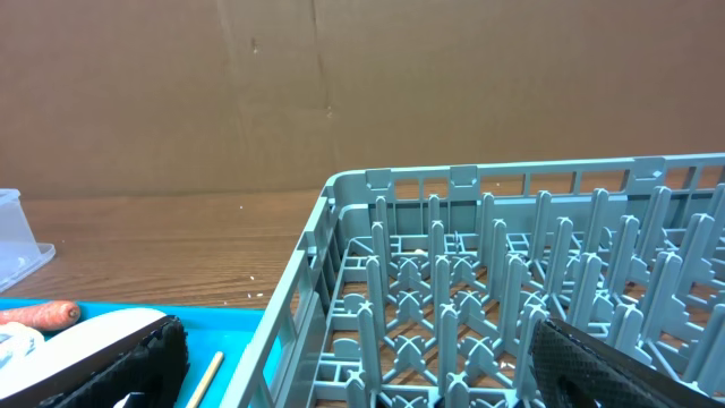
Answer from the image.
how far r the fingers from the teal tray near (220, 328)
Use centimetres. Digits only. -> 30.7
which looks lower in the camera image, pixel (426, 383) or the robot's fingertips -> pixel (426, 383)
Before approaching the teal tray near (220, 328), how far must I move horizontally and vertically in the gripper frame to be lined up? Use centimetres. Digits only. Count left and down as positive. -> 13.6, 18.8
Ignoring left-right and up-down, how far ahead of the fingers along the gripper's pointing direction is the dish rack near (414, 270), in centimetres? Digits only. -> 23.7
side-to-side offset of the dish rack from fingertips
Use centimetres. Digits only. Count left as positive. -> -5.3
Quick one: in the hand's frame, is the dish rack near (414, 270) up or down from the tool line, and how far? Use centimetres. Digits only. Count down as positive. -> 14.4
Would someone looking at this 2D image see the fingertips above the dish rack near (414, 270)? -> no
